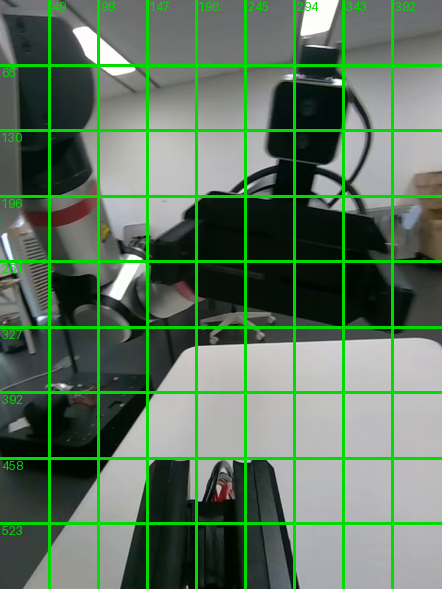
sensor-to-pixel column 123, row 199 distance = 570.6 centimetres
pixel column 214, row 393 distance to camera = 88.7 centimetres
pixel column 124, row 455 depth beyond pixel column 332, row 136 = 48.8 centimetres
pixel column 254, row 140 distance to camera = 510.8 centimetres
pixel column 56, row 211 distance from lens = 34.3 centimetres
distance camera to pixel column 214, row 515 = 9.0 centimetres
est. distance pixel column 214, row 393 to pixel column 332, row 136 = 76.0 centimetres
